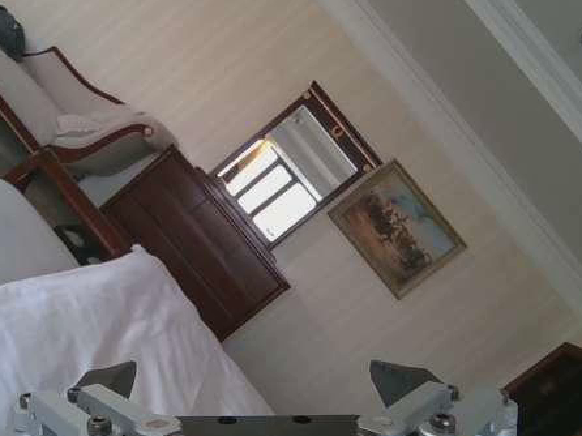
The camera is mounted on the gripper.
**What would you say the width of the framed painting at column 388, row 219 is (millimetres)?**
About 812 mm

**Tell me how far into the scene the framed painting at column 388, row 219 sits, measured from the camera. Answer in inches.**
About 143.9 in

